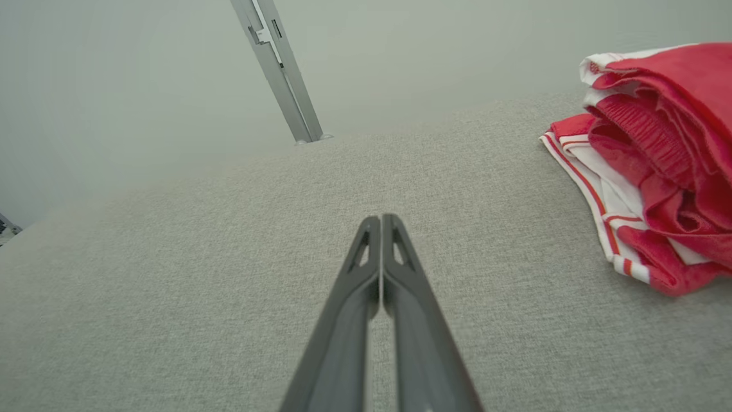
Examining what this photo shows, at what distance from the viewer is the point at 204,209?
0.356m

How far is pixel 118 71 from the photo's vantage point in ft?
2.275

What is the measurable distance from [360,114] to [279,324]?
61.2 cm

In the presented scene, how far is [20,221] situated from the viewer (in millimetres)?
965

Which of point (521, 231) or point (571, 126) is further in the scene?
point (571, 126)

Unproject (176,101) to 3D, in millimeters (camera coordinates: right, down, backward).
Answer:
(-445, -246, -737)

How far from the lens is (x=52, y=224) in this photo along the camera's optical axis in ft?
1.554

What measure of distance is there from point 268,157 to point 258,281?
0.789 feet

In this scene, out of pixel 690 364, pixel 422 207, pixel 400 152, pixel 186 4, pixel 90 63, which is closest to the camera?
pixel 690 364

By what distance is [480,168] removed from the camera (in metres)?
0.286

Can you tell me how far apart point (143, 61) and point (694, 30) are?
118.9 cm

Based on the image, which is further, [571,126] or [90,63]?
[90,63]

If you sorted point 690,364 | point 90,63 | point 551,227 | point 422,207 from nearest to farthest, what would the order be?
point 690,364
point 551,227
point 422,207
point 90,63

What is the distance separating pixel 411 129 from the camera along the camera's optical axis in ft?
1.295

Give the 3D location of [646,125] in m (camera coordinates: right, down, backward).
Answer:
(0.160, -0.046, -0.174)

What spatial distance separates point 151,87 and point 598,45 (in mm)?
985

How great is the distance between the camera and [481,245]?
21.9 cm

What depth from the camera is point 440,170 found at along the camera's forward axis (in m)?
0.298

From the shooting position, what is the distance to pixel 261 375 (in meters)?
0.191

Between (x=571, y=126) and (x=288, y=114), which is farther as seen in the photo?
(x=288, y=114)

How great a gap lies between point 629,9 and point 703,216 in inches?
27.47

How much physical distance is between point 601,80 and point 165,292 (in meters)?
0.358

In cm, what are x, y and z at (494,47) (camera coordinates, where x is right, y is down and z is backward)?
(26.7, -33.0, -64.9)
